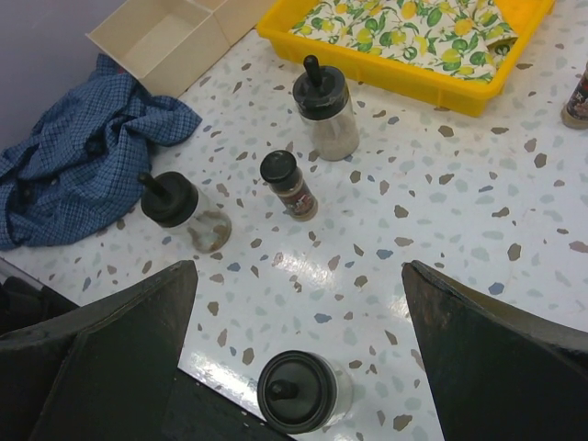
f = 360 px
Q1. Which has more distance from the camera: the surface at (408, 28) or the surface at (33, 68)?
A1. the surface at (33, 68)

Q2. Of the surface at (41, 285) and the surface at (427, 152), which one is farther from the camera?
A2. the surface at (41, 285)

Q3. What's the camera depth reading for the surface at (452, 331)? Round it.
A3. about 10 cm

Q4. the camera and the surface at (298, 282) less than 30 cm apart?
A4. nope

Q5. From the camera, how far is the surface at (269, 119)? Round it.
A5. about 56 cm

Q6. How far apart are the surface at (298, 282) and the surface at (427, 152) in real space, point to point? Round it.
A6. about 23 cm

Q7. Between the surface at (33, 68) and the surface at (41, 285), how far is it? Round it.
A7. about 41 cm

